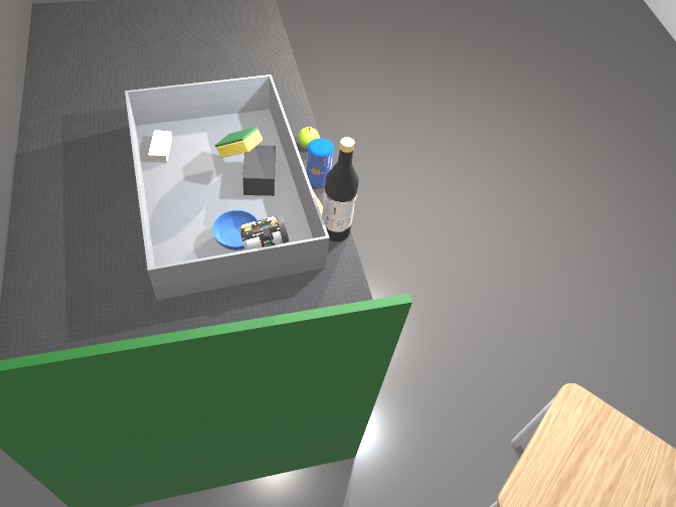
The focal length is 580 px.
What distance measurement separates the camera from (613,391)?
212.6 cm

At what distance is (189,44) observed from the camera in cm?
188.6

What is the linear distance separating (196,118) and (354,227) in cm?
97.3

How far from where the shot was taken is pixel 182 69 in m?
1.81

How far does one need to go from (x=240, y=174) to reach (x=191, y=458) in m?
0.77

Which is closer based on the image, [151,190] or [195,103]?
[151,190]

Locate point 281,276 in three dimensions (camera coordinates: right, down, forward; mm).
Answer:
(-136, 54, 1378)

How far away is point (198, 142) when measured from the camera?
5.311 ft

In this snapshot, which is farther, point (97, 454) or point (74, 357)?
point (97, 454)

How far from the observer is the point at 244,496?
1795mm

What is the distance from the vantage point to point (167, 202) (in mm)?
1479

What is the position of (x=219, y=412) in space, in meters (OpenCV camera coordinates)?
(-0.274, 0.368, 1.335)

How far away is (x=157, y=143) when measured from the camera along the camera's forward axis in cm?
156.6

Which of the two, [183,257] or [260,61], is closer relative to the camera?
[183,257]

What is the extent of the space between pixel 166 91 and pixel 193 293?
23.77 inches

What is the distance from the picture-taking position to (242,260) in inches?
50.51

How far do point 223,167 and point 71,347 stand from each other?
61.1cm
